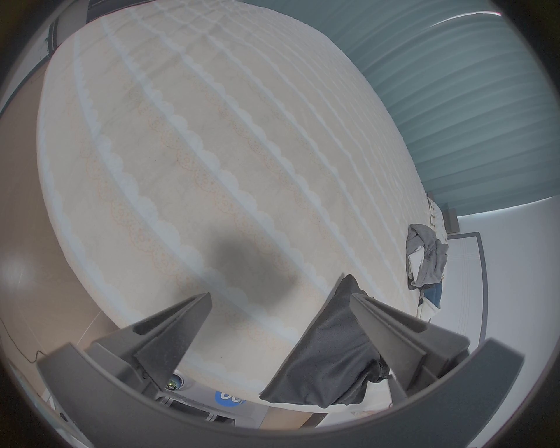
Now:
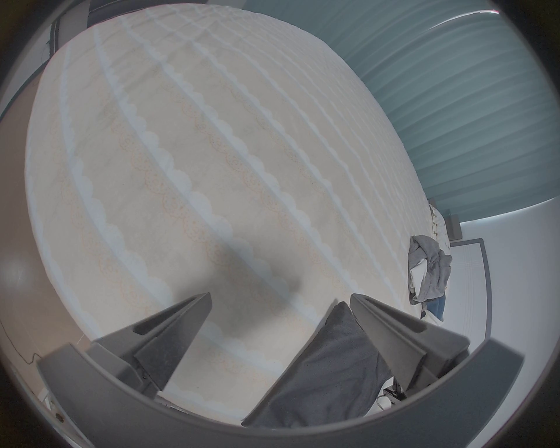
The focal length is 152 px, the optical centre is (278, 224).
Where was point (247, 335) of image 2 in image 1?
[269, 301]
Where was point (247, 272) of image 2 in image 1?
[269, 242]
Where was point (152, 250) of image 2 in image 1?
[185, 220]
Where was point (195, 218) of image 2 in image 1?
[225, 193]
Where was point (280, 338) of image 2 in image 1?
[296, 306]
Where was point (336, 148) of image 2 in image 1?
[340, 139]
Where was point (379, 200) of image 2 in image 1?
[379, 188]
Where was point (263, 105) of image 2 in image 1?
[277, 97]
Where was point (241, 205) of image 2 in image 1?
[263, 184]
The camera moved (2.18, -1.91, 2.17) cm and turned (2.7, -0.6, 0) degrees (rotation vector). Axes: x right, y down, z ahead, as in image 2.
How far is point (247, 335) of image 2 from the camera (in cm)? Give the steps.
Match in image 1: (269, 301)
Lens distortion: too large to triangulate
Estimated depth ≈ 12.7 cm
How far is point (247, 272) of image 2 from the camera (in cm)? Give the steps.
Match in image 1: (269, 242)
Lens distortion: small
Without the rotation = (269, 242) rotated by (-2.7, 0.6, 0) degrees = (271, 249)
Disparity in x = 271 − 247 = 24 px
Pixels from centre = 271 − 278 = -7 px
Depth = (focal length × move right − pixels from centre × move ahead) ÷ disparity = (152 × 2.18 − (-7) × 2.17) ÷ 24 = (331.36 − (-15.19)) ÷ 24 = 346.55 ÷ 24 = 14.4 cm
